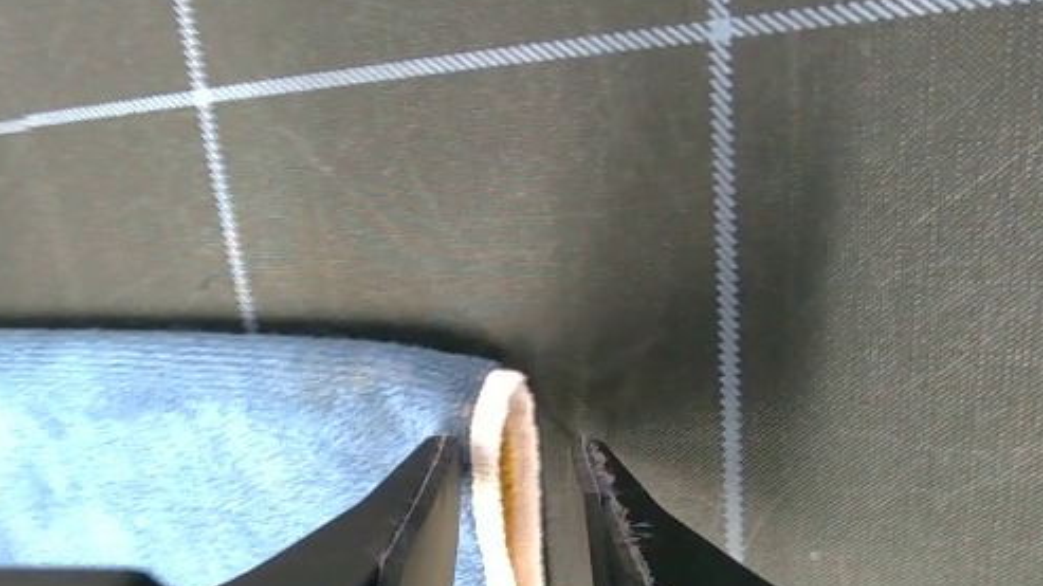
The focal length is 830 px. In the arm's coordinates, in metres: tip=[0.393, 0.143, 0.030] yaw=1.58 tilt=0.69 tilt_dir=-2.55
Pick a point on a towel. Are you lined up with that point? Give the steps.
Towel: pixel (176, 458)
Spot straight below the gripper: (520, 451)
Offset right in the picture ≈ -0.089 m
Offset up in the picture ≈ -0.018 m
Picture right, in the arm's axes = (cos(yaw), sin(yaw)) = (cos(1.58), sin(1.58)) = (-0.009, 1.000)
Picture up, in the arm's axes = (-sin(yaw), cos(yaw)) = (-1.000, -0.009)
Move = offset right · picture right + offset up · picture up = -0.089 · (-0.009, 1.000) + (-0.018) · (-1.000, -0.009) = (0.019, -0.089) m
New position = tip + move = (0.393, 0.143) + (0.019, -0.089) = (0.412, 0.054) m
Distance to move = √(0.019² + (-0.089)²) = 0.091 m
Lined up (within 0.02 m)? 0.091 ≥ 0.02, so no
